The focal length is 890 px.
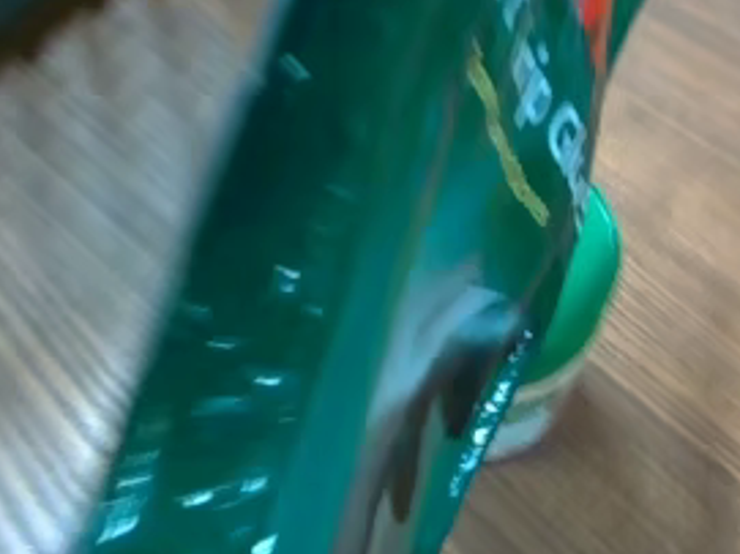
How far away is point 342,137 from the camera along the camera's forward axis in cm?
7.5

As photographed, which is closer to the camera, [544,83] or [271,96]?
[271,96]

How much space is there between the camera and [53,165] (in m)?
0.344

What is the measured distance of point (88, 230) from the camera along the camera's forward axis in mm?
329

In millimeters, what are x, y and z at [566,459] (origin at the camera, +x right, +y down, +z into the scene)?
(62, 58, 285)

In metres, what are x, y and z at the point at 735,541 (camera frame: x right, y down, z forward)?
(0.111, 0.080, 0.273)

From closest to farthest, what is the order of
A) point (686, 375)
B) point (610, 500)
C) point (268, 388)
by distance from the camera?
point (268, 388) → point (610, 500) → point (686, 375)

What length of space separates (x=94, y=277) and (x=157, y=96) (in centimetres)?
8.7

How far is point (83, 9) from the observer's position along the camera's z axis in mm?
387

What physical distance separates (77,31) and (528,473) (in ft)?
0.866

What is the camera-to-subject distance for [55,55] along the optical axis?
37.3 cm

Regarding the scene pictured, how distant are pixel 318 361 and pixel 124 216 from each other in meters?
0.276

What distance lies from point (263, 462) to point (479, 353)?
6.9cm

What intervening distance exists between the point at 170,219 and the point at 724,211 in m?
0.208

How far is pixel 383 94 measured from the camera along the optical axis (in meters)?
0.077

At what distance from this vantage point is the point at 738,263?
0.322m

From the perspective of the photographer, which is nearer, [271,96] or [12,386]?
[271,96]

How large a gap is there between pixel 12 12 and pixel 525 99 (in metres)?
0.326

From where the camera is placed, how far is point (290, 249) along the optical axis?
2.86 inches

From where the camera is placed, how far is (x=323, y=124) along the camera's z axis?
0.074 metres

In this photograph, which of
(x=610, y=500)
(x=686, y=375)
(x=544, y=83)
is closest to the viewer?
(x=544, y=83)

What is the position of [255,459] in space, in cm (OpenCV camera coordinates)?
(-0.9, 1.4, 7.0)

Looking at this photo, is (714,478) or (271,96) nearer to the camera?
(271,96)
